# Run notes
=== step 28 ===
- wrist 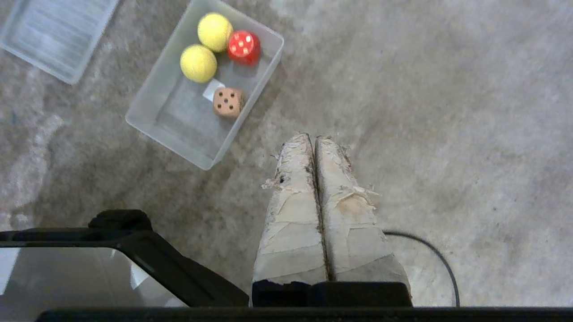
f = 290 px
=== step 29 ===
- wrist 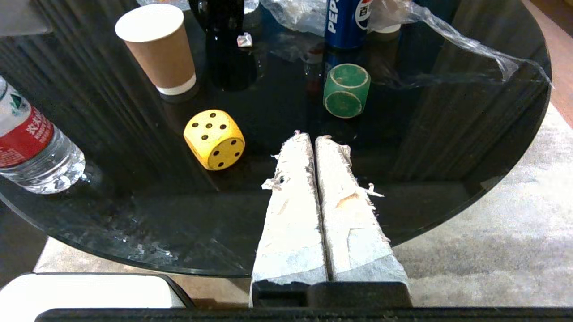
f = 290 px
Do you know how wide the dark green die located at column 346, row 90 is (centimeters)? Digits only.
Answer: 5.1
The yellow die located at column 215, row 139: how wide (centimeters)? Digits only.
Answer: 5.5
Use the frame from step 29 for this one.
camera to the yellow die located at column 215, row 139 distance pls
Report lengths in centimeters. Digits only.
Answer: 29.3
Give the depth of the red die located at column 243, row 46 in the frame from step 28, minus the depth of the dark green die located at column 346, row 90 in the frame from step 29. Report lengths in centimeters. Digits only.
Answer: 18.6
